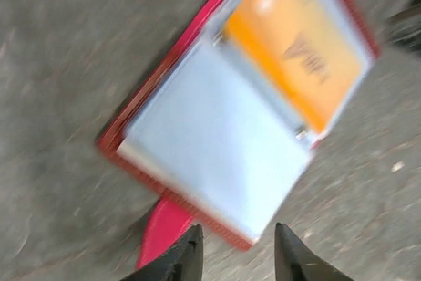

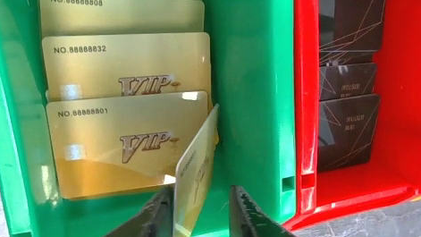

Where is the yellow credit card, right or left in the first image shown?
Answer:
Right.
